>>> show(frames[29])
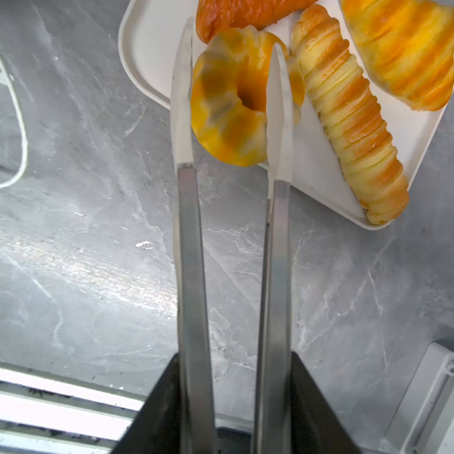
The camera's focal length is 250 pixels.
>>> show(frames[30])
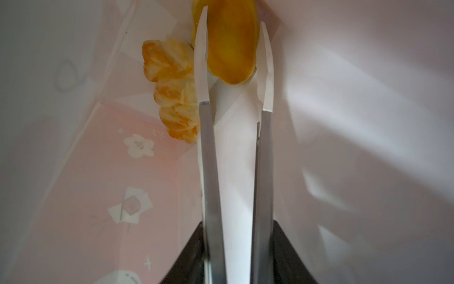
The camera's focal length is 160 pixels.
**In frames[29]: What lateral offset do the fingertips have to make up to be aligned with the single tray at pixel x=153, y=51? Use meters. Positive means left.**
+0.062

